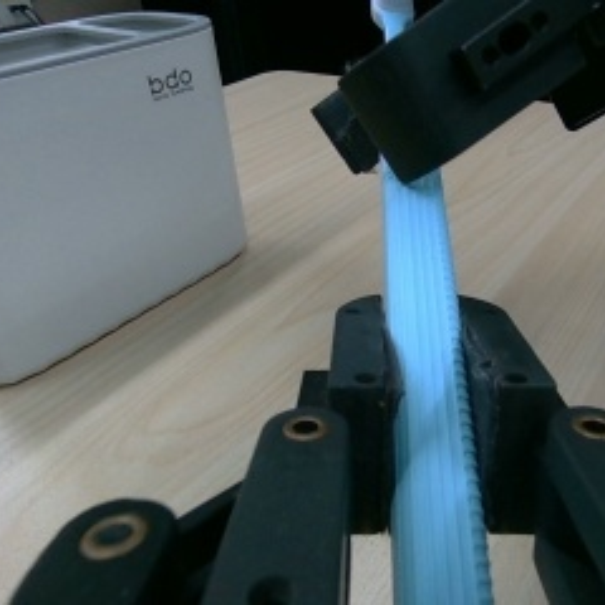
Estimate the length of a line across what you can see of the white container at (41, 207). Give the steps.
Physical size ≈ 14.0 cm
Edge pixels: (9, 35), (67, 355)
Apparent size = sqrt((67 - 9)^2 + (355 - 35)^2) = 325 px
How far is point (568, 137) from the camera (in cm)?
38.7
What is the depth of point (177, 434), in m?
0.192
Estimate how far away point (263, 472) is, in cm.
6.2
